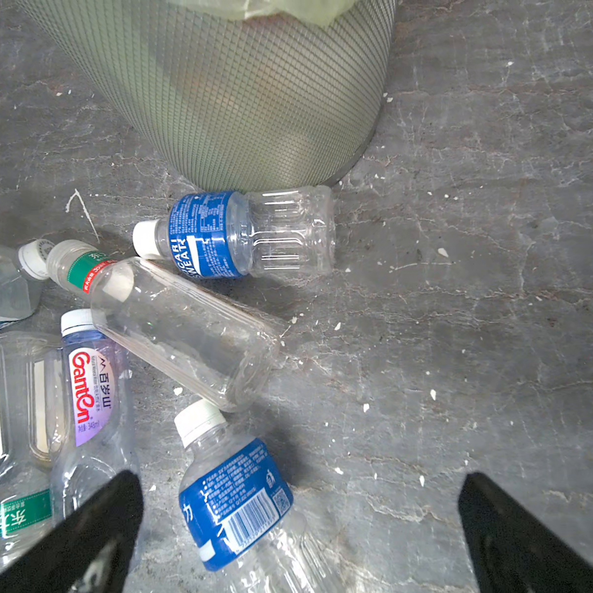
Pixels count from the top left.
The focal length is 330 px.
Q: Which side of the Pocari Sweat bottle at 239,233 is its far side from the gripper, left or right, as the camera sees it?
A: left
Q: Scanning the photo from top to bottom, which of the Pocari Sweat bottle at 239,233 or the blue-labelled bottle at 239,508 would you reach last?
A: the blue-labelled bottle
